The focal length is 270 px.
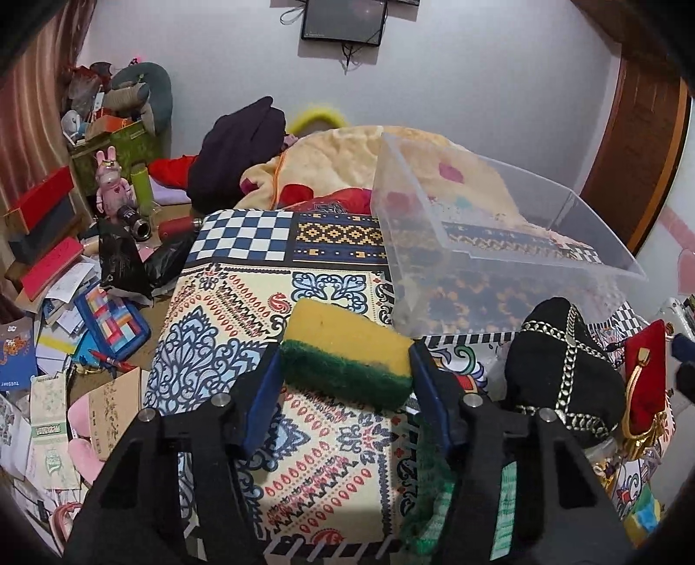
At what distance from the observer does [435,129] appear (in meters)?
1.348

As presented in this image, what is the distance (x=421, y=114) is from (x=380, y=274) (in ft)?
4.924

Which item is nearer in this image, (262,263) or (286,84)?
(262,263)

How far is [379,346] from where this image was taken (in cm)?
11.6

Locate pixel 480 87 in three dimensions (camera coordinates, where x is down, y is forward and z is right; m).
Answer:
(-1.146, 1.129, 0.787)

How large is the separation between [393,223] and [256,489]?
0.585 feet

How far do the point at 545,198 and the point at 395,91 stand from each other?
1330mm

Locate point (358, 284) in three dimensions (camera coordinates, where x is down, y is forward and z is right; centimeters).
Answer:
(0.3, 18.7, 0.7)

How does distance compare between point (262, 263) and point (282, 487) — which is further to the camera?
point (262, 263)

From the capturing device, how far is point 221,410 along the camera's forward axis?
2.70 inches

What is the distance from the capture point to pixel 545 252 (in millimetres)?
252

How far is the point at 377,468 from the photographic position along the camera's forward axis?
0.342ft

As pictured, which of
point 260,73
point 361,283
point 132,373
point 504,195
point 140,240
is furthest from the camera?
point 260,73

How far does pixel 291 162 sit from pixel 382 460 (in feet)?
2.162

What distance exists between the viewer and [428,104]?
123.3cm

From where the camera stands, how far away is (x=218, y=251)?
19.4 centimetres

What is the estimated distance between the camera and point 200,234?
0.212 m

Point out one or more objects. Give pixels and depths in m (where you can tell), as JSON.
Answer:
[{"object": "patterned bedspread", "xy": [243, 313], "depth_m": 0.159}, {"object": "clear plastic bin", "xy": [500, 244]}]
